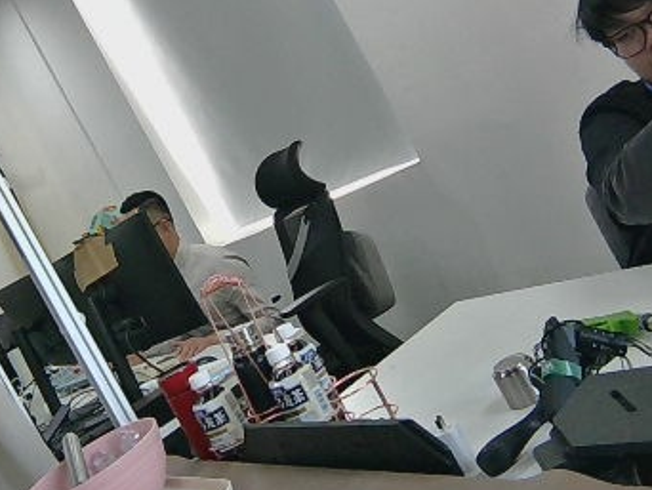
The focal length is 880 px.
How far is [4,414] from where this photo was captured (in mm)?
1804

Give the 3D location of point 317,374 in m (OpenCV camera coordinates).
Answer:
(-0.013, 0.181, 1.253)

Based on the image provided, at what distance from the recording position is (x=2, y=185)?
1338 mm

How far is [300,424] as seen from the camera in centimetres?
104.6

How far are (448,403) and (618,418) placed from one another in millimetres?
576

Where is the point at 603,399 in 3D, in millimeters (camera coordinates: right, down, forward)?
(235, 130, 778)

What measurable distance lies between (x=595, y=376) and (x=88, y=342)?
2.678ft

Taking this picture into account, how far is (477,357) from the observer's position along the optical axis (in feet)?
4.67

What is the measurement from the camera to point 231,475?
3.769 feet

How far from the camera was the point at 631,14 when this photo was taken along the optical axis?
4.136 ft

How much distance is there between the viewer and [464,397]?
1.29 m

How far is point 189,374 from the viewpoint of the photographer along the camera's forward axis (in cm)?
130.5

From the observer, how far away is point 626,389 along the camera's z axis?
0.77m

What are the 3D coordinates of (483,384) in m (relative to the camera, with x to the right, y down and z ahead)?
(0.225, 0.199, 1.304)
